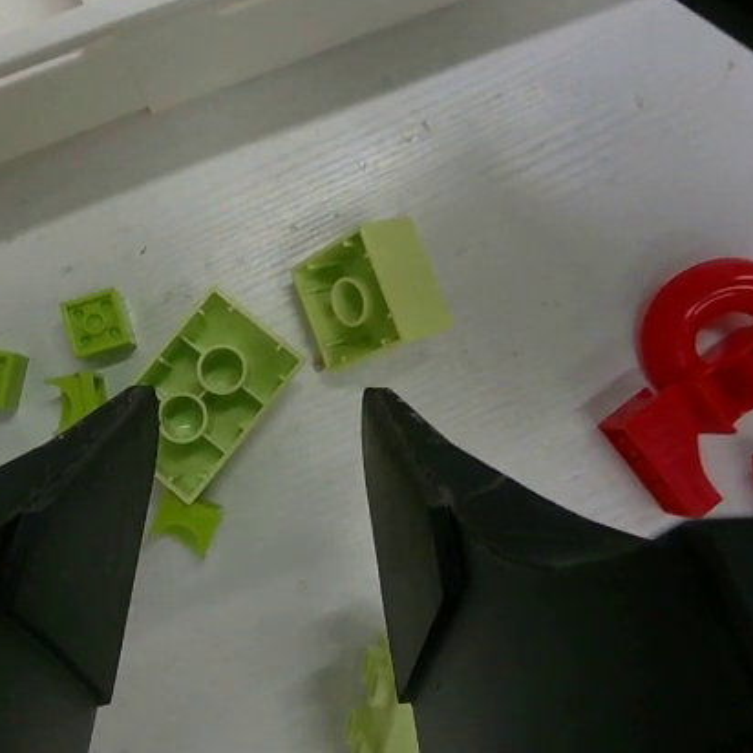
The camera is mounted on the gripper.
> How much reach is still needed along the approach axis to get level with the flat plate at (220, 393)? I need it in cm. Just the number.
2.0
> Would the gripper still be short of the chunky brick at (370, 293) after advancing 9 cm in the direction it points?
No
> Compute the lateral displacement of the flat plate at (220, 393) from the center of the fingertips. I need it in cm.
1.4 to the left
> how far left-right is the chunky brick at (370, 293) relative to the hand
I need it in cm.
2.5 to the right
